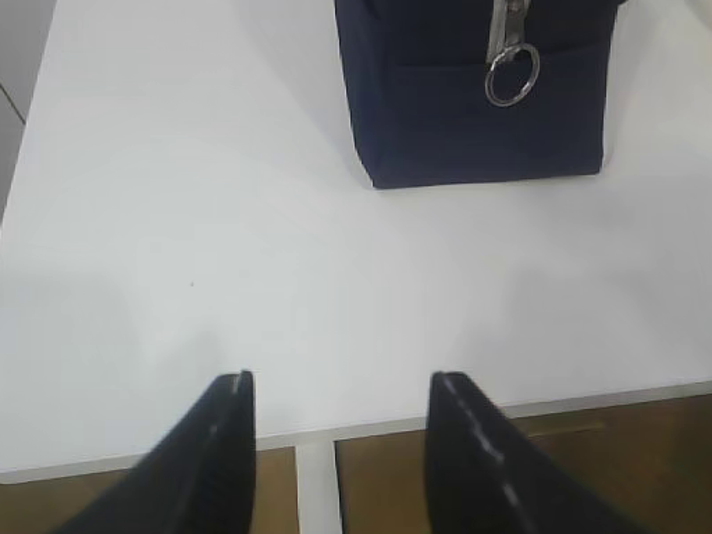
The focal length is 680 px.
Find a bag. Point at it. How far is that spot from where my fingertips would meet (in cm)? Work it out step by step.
Where the fingertips would meet: at (340, 421), depth ≈ 12.0 cm
Bag: at (474, 34), depth ≈ 34.8 cm
Forward = object depth - fingertip depth = 34.8 - 12.0 = 22.8 cm
Right of the fingertips ≈ 7.2 cm
Down from the fingertips ≈ -13.7 cm
Distance = √(forward² + right² + down²) = √(22.8² + 7.2² + (-13.7)²) = 27.6 cm
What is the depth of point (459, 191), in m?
0.430
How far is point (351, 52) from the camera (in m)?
0.414
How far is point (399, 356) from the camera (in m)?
0.373
